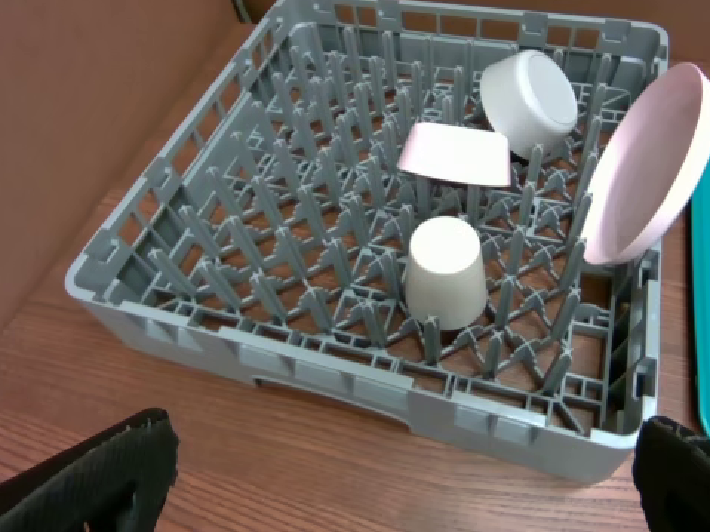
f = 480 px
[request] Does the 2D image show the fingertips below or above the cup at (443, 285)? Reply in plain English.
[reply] In the 2D image, the fingertips are below the cup at (443, 285).
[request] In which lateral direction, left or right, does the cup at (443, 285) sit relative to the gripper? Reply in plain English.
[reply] Right, I think.
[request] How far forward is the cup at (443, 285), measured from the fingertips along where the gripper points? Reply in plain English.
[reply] Approx. 27.0 cm.
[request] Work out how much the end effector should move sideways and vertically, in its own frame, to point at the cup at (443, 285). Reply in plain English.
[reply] Go 2.9 cm to the right and 11.1 cm down.
